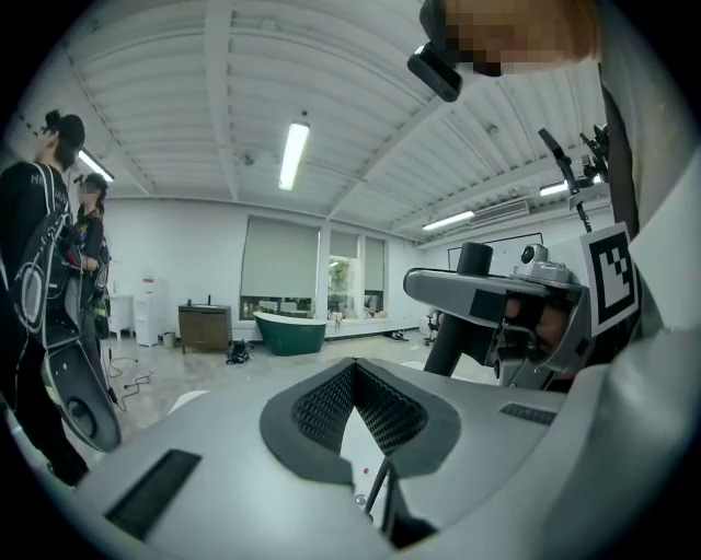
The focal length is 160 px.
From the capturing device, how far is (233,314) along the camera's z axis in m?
2.671

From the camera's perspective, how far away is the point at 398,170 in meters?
2.163

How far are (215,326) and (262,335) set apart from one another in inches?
29.78

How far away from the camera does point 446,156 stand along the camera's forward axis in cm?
175.4

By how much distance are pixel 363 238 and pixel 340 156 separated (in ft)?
7.378

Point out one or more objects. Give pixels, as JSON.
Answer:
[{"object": "handle", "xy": [473, 259]}]

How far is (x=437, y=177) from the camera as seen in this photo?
2220mm

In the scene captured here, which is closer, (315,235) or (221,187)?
(221,187)

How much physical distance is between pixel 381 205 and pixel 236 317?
3638 mm

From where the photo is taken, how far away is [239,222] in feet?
9.114

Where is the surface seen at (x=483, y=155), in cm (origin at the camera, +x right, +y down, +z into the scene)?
(173.8, -161.8, 155.4)

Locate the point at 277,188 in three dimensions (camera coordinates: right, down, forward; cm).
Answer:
(-135.7, -160.0, 263.0)

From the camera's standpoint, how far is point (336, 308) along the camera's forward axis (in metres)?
3.764

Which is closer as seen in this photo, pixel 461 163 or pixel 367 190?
pixel 461 163

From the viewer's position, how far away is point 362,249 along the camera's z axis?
158.71 inches

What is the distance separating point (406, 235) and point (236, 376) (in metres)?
4.670

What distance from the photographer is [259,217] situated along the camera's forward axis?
299.0 cm

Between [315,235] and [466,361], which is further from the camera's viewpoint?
[315,235]
